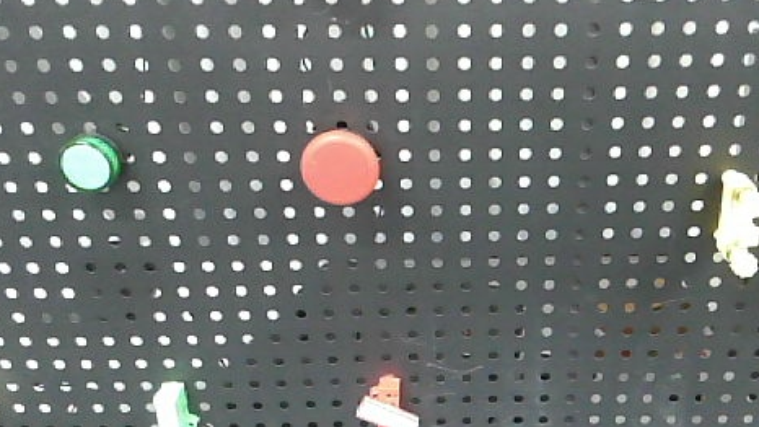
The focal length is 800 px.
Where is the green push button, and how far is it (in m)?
(88, 163), 0.406 m
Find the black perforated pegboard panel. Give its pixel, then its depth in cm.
(336, 243), 44.0 cm
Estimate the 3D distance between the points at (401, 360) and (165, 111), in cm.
18.9
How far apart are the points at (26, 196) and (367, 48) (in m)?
0.20
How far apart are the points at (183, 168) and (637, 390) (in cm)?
28.9
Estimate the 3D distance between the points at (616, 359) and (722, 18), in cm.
19.8
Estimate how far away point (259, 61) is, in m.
0.40
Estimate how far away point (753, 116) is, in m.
0.42
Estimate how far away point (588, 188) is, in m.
0.43
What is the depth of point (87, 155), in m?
0.40
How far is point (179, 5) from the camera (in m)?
0.39
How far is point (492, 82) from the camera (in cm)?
40.4
